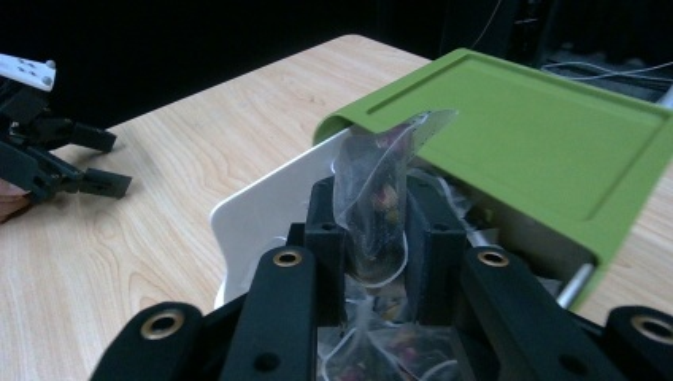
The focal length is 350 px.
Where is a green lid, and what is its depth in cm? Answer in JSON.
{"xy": [538, 135], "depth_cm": 17.6}
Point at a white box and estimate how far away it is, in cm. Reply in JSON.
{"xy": [262, 208], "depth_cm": 18.7}
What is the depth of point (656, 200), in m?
0.299
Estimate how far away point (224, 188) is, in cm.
34.6
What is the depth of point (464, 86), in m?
0.217
